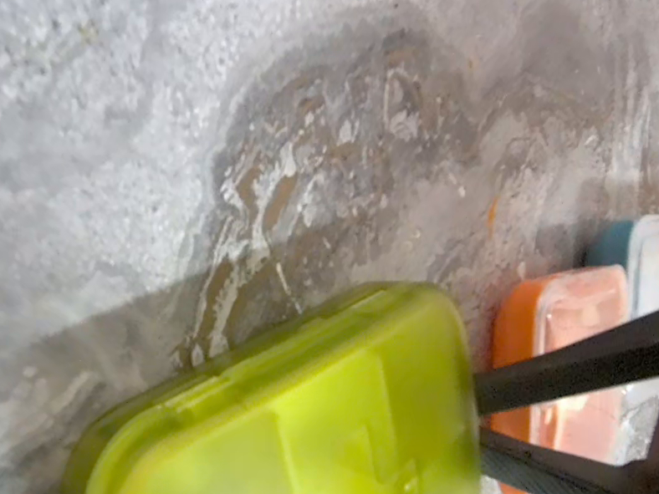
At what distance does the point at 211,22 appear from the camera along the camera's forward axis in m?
0.108

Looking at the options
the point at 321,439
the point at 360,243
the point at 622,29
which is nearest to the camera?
the point at 321,439

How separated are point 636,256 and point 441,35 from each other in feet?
0.384

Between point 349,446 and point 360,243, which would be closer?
point 349,446

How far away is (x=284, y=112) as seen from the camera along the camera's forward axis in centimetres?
12.2

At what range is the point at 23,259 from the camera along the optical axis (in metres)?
0.080

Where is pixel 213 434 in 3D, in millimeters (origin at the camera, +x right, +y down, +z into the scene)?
(-19, 28, 86)

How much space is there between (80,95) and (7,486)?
60 mm

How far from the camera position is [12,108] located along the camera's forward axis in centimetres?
7.9

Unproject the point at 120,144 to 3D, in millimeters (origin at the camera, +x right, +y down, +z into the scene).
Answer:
(-36, -16, 93)

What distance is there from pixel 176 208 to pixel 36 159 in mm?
27

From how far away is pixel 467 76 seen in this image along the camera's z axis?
0.177m

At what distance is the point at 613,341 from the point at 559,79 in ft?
0.334

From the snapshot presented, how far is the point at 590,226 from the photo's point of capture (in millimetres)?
251

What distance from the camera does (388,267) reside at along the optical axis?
0.151m

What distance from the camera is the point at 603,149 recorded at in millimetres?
256

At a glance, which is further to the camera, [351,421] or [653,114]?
[653,114]

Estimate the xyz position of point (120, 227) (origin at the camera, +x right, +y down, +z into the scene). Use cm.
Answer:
(-3.6, -0.3, 9.2)

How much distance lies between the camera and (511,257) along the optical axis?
0.663 feet

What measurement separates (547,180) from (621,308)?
0.048 m

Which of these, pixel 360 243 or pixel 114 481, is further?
pixel 360 243

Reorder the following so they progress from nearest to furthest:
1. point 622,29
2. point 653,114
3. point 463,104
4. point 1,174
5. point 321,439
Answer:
point 1,174
point 321,439
point 463,104
point 622,29
point 653,114
